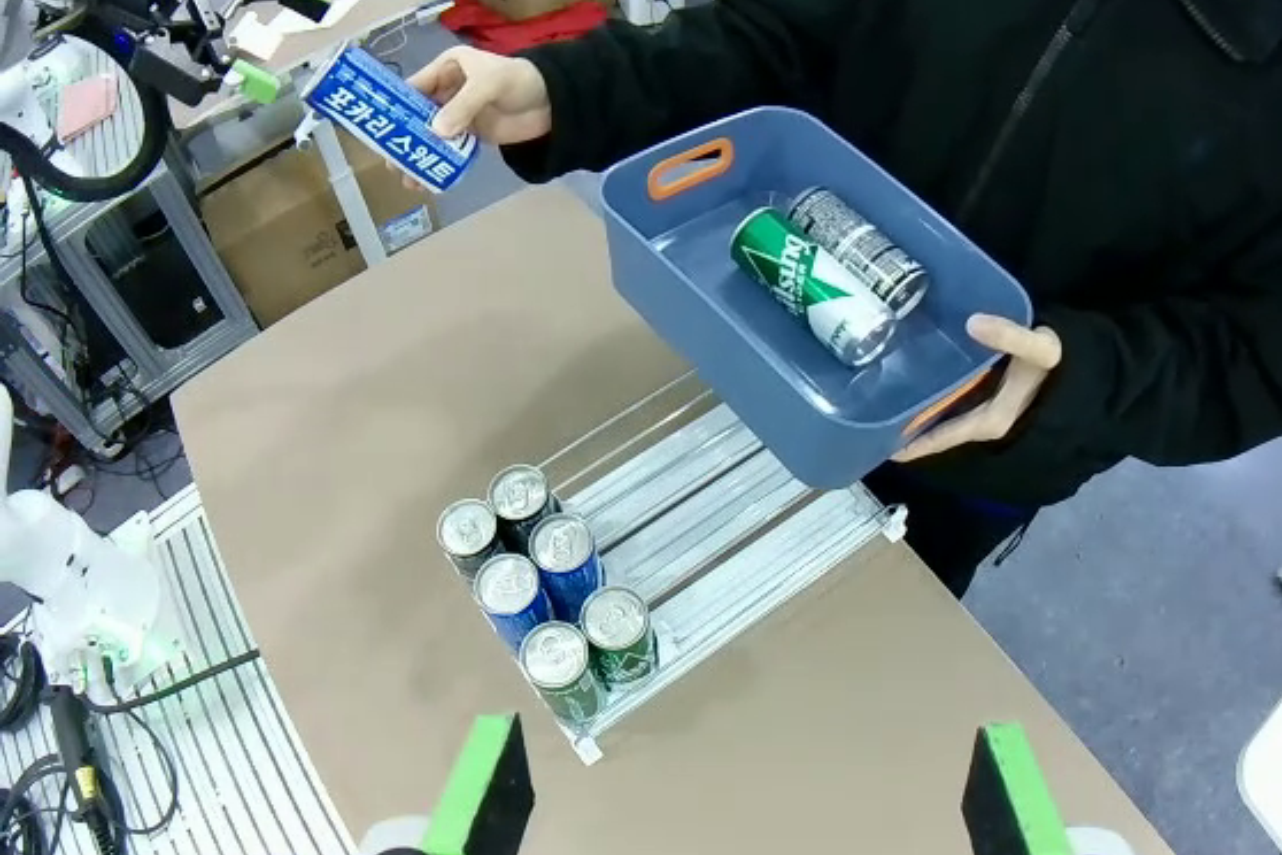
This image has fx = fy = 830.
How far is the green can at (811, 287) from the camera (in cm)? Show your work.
Actual span ≈ 5.0 cm
Edge pixels: (790, 311), (837, 260)
Span in pixels = √((837 − 790)² + (311 − 260)²) = 69 px
Distance = focal length × actual span / span in pixels = 830 × 5.0 / 69 = 60.1 cm
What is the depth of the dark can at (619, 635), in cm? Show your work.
Actual span ≈ 4.7 cm
Edge pixels: (592, 643), (651, 627)
Span in pixels = √((651 − 592)² + (643 − 627)²) = 61 px
Distance = focal length × actual span / span in pixels = 830 × 4.7 / 61 = 64.0 cm
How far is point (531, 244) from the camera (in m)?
0.988
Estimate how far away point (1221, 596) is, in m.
1.782
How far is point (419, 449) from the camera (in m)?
0.849
